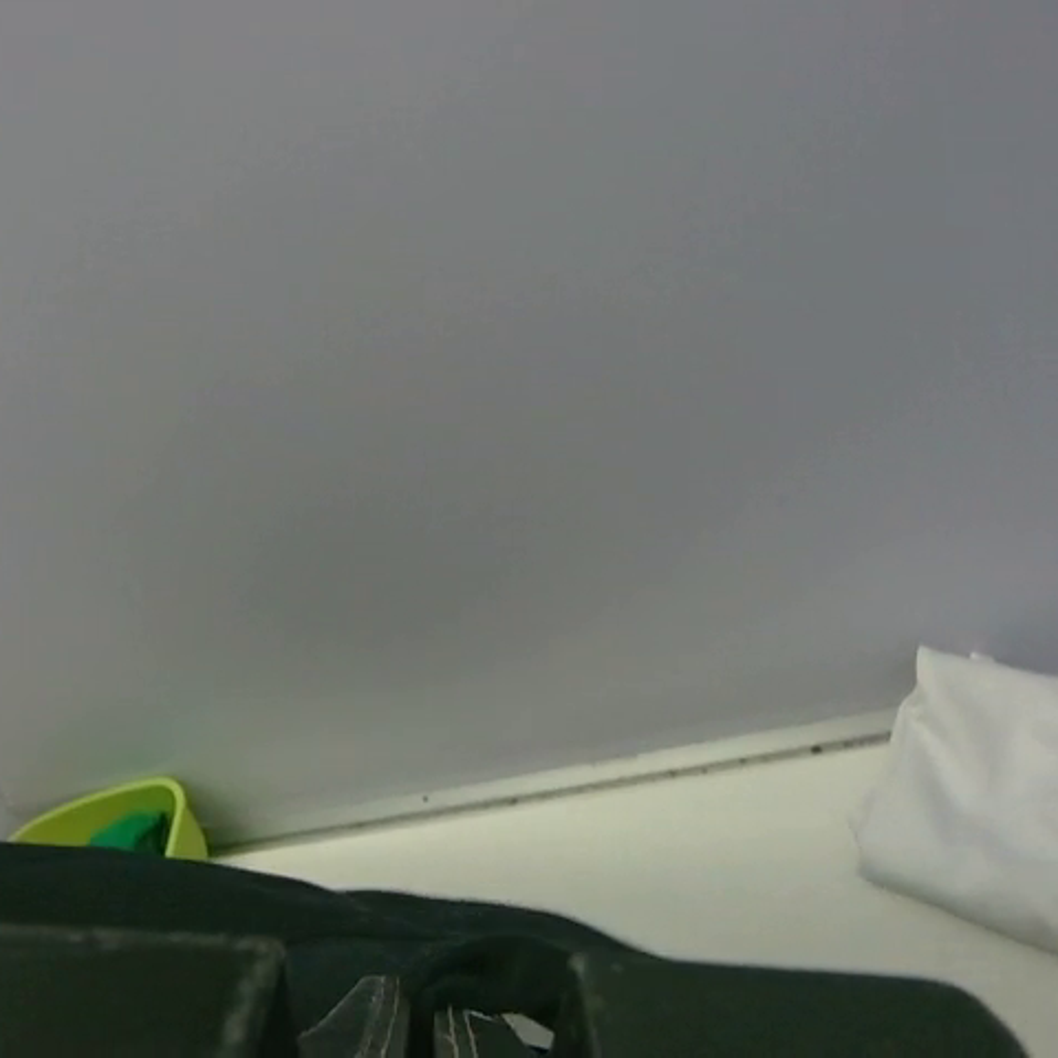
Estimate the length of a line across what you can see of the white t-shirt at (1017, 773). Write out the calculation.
True span ≈ 15.6 cm
Edge pixels: (985, 927), (1039, 675)
Apparent span = √((1039 - 985)² + (927 - 675)²) = 258 px
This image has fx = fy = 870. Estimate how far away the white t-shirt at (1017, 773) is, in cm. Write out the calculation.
Distance = focal length · true span / apparent span = 870 · 15.6 / 258 = 52.6 cm
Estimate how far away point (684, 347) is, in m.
0.458
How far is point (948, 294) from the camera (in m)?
0.420
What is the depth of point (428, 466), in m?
0.536
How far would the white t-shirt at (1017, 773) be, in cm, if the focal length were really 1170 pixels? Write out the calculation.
Distance = focal length · true span / apparent span = 1170 · 15.6 / 258 = 70.7 cm
